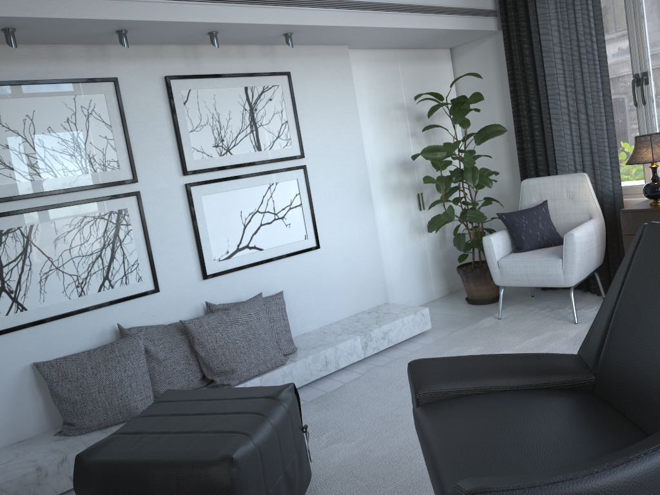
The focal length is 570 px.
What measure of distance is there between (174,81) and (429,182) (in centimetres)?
166

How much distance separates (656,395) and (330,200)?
8.02 feet

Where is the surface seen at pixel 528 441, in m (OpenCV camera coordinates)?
(0.49, 0.53, 1.41)

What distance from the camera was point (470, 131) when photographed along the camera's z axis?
4.53 meters

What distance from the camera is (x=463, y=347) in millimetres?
3207

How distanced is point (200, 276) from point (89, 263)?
579 millimetres

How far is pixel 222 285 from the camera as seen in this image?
315 centimetres

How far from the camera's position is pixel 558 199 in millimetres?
3736

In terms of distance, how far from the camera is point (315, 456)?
226 cm

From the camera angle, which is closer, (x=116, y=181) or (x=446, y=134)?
(x=116, y=181)

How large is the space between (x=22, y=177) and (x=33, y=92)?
0.39 metres

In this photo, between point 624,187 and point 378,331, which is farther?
point 624,187

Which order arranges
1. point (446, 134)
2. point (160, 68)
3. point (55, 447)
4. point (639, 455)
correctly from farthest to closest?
point (446, 134) → point (160, 68) → point (55, 447) → point (639, 455)

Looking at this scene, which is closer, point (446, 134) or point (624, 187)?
point (624, 187)

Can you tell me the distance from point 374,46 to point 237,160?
1.41m

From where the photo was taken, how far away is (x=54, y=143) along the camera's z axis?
2627mm

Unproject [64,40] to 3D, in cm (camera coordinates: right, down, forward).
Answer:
(-122, -84, 262)

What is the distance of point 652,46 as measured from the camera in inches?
135

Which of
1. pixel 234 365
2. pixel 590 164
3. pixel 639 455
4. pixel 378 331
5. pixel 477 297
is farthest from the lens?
pixel 477 297

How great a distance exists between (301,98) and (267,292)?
3.92 ft

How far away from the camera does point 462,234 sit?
12.9 ft

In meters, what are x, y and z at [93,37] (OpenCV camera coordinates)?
(-1.10, -0.87, 2.65)

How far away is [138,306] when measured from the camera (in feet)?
9.39
